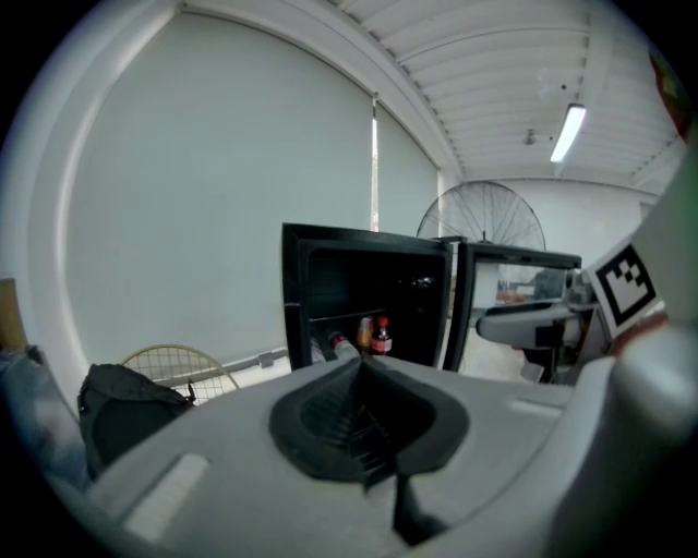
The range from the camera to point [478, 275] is 34.0 centimeters.
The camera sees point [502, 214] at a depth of 68.0 centimeters.
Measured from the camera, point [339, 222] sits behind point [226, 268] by 39.1 centimeters.
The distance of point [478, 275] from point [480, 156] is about 325.4 centimeters.
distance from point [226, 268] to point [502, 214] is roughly 140.3 centimeters
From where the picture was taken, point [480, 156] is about 203.0 centimeters away.
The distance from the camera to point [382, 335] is 47.2 centimeters.
